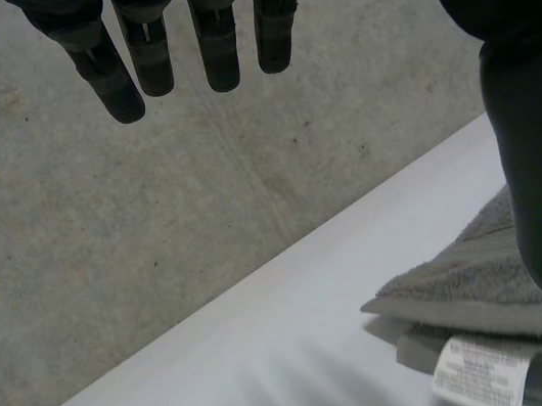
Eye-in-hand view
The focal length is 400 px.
- camera range to pixel 183,284 (centimeters): 64.2
- pixel 405,189 distance from lens (centimeters): 62.1
- more distant: pixel 329,261 or pixel 63,236: pixel 63,236
- distance between pixel 329,261 and pixel 183,284 (centimeters): 26.5
- point-to-point distance pixel 405,189–pixel 141,211 (centimeters): 41.1
- camera range to pixel 141,211 (centimeters): 62.9
